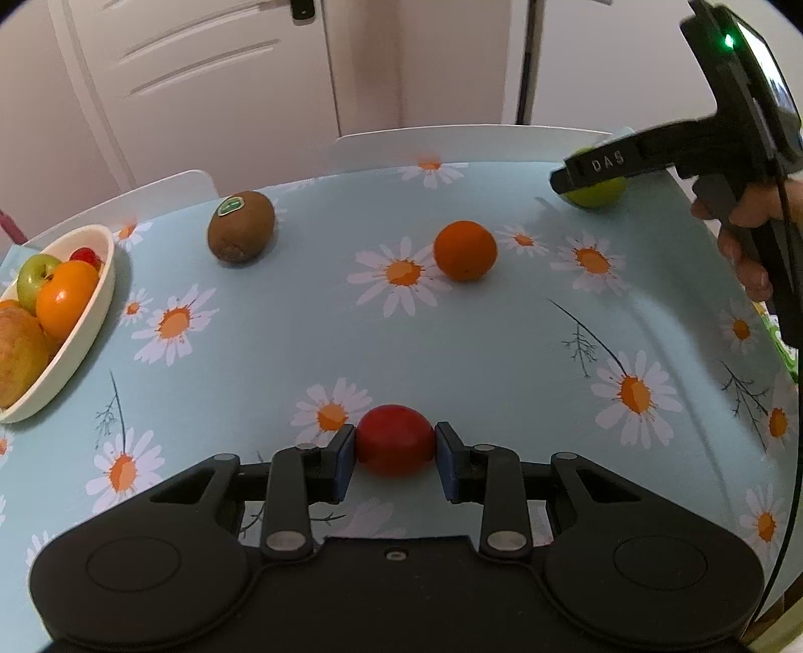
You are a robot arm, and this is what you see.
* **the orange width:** 0.036 meters
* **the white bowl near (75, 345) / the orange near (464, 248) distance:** 0.256 meters
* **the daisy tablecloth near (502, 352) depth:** 0.197 meters
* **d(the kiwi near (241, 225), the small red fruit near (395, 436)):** 0.172 meters
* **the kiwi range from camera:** 0.220 meters
